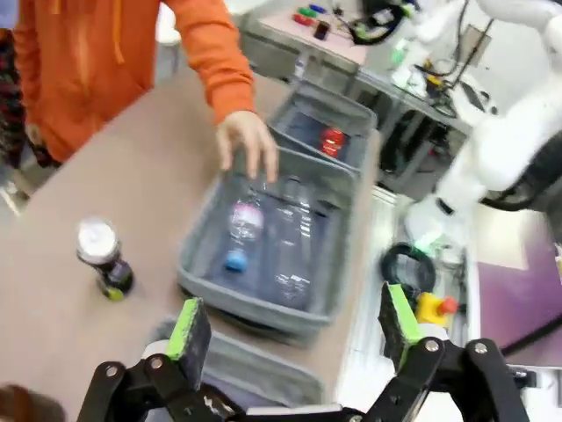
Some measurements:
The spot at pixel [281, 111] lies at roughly 73 cm from the camera.
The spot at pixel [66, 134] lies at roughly 62 cm from the camera.
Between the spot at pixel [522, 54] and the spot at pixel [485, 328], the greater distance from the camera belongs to the spot at pixel [522, 54].
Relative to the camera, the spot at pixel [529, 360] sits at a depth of 56 cm.
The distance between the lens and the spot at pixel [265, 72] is 285 cm.
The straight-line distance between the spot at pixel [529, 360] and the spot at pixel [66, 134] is 127 cm.
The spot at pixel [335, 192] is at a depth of 58 cm.
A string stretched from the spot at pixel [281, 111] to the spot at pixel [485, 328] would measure 74 cm.
